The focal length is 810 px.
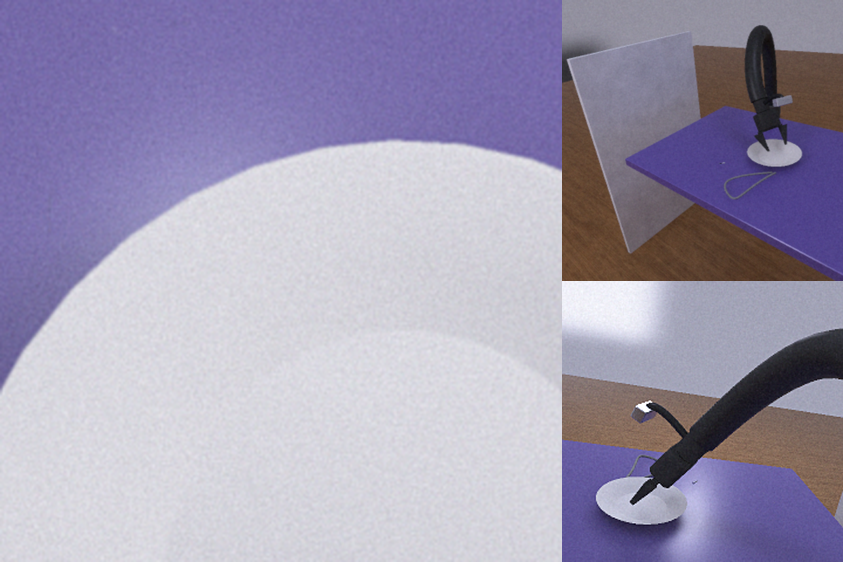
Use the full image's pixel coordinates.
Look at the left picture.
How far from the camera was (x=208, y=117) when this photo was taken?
20.0 centimetres

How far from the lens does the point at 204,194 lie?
0.567 ft

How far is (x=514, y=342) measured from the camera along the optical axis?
7.01 inches

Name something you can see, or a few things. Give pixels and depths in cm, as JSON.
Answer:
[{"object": "plate", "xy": [418, 476], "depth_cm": 17.4}]

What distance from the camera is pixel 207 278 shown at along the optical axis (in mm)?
175
